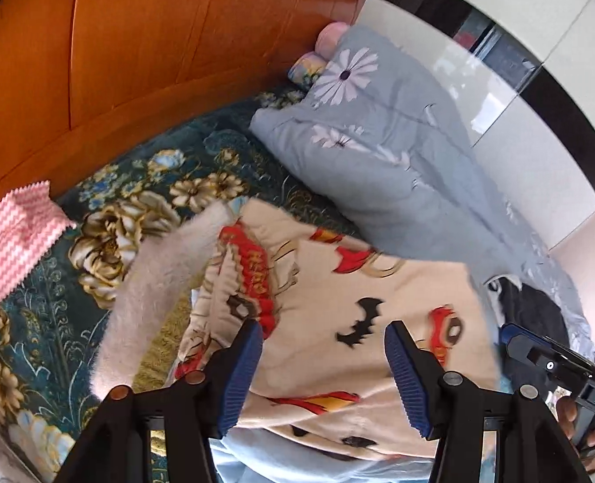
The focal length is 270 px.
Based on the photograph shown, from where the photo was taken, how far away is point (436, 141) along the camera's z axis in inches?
27.55

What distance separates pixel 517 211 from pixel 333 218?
1.216 metres

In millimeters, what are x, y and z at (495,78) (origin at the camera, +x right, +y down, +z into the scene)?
(999, -868, 947)

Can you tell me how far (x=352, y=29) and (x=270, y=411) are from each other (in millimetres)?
1010

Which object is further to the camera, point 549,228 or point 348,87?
point 549,228

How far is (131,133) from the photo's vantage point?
456 millimetres

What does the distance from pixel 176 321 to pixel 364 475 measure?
16.9 centimetres

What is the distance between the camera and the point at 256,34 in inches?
21.18

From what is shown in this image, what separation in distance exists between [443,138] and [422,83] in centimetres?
19.4

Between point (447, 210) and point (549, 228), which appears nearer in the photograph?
point (447, 210)

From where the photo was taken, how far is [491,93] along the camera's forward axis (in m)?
1.002

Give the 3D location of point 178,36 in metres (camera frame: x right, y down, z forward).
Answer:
(-0.232, -0.383, 0.369)

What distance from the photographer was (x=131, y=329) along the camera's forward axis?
0.189 m

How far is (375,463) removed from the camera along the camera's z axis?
0.121 metres

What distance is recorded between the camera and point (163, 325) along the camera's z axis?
0.594 feet

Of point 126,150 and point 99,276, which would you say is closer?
point 99,276

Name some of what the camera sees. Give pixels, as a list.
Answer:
- pink zigzag cloth (14, 243)
- bed (50, 309)
- wooden headboard (138, 38)
- grey flowered quilt (383, 153)
- garment (360, 318)

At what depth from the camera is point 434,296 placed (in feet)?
0.610
